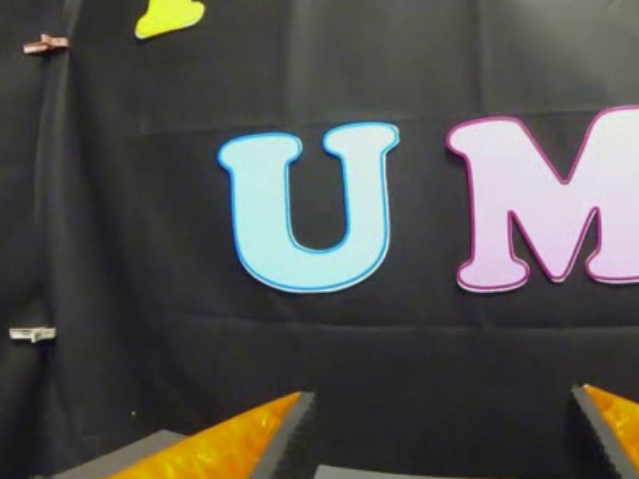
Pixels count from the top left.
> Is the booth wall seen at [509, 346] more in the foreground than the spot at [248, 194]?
Yes
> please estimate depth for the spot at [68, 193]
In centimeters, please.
108.7 cm
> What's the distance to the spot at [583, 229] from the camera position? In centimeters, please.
68.1 cm
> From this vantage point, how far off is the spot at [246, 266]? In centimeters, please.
91.6 cm
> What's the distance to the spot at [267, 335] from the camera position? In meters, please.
0.908 m
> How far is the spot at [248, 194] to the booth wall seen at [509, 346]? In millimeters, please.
535 mm
